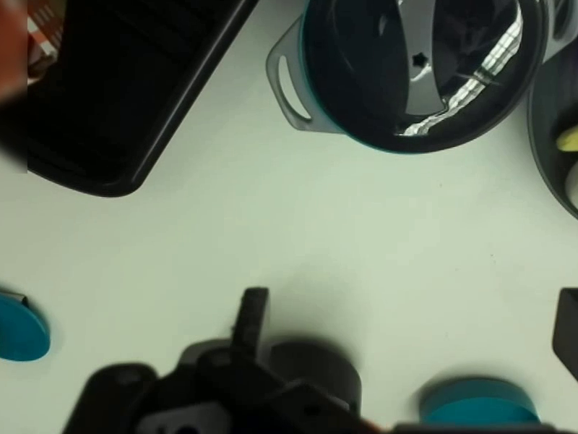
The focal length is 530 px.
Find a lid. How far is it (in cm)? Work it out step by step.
Position in the image: (359, 62)
Endpoints: (303, 65), (539, 65)
Size in the image = 539 - 303 = 236 px
Actual size: about 11.2 cm
Depth = focal length * actual size / size in the image = 530 * 11.2 / 236 = 25.2 cm
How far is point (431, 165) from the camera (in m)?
0.39
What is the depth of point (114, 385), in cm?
10.5
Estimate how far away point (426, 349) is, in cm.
50.2
